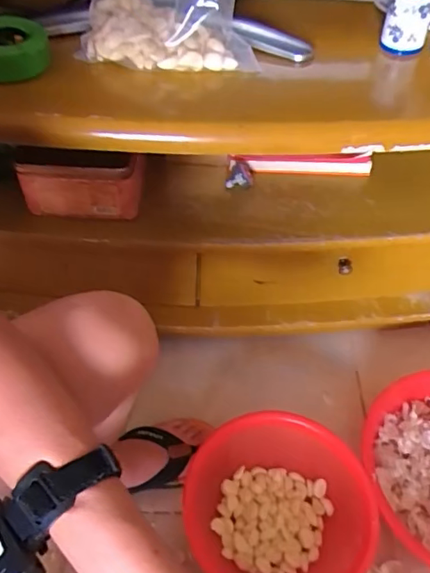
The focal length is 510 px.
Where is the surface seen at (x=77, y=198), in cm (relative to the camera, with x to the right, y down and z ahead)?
(-20.6, -13.3, 76.1)

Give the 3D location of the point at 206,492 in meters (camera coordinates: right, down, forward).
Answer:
(-0.014, 0.325, 0.811)

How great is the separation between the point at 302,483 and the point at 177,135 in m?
0.574

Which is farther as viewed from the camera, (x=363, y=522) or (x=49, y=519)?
(x=363, y=522)

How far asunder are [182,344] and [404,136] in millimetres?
592

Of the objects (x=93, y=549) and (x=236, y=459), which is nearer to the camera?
(x=93, y=549)

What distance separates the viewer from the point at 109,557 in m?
0.324

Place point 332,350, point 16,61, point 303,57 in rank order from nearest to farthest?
1. point 16,61
2. point 303,57
3. point 332,350

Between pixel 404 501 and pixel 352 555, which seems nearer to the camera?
pixel 352 555

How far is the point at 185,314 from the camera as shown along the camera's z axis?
92.0cm

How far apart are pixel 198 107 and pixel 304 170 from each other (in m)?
0.274

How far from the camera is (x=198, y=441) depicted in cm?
84.0

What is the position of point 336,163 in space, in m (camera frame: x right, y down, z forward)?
(0.205, -0.209, 0.869)

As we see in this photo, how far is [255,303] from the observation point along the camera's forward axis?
36.45 inches

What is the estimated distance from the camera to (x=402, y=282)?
3.010ft

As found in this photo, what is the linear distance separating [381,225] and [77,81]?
0.503 metres

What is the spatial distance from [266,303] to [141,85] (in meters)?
0.442

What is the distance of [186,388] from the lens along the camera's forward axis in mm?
1009

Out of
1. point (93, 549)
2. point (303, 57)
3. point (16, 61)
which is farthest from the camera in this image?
point (303, 57)

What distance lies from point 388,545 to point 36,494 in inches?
24.78

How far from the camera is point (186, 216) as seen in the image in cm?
82.0

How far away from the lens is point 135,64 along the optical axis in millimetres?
643

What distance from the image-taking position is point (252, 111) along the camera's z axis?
0.695 metres
